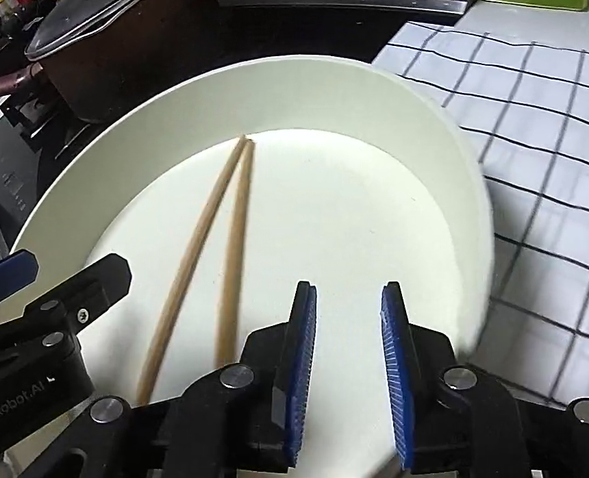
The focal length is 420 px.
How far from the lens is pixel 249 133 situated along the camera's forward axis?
310 mm

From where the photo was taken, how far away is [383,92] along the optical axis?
22.2cm

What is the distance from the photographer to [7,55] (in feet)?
1.458

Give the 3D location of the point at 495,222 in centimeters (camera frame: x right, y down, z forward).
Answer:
(11.8, -0.8, 22.9)

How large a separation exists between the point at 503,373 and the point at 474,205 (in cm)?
9.0

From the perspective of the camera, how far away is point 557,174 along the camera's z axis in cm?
22.9

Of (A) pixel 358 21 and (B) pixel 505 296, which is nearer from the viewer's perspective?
(B) pixel 505 296

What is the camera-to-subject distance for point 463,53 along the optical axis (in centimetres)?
31.9

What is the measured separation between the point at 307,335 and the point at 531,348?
14.2cm

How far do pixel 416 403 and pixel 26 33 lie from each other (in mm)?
616

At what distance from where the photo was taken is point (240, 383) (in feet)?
0.260

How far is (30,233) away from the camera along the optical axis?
257 millimetres

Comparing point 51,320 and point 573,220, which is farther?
point 573,220

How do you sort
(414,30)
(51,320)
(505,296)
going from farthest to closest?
(414,30), (505,296), (51,320)

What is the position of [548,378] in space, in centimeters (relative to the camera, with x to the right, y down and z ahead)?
(12.0, 7.1, 17.0)

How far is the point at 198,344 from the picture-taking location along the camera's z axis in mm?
224

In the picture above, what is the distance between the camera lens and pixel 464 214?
0.576 ft

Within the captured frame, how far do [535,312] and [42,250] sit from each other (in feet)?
1.036

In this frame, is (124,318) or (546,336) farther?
(124,318)

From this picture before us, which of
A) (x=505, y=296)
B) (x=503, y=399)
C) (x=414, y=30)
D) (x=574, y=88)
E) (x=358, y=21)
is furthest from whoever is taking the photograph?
(x=358, y=21)

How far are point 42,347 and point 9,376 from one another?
1.5 centimetres

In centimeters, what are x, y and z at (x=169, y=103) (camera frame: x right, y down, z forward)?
(-9.5, -9.8, 29.3)

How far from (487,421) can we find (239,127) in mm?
281
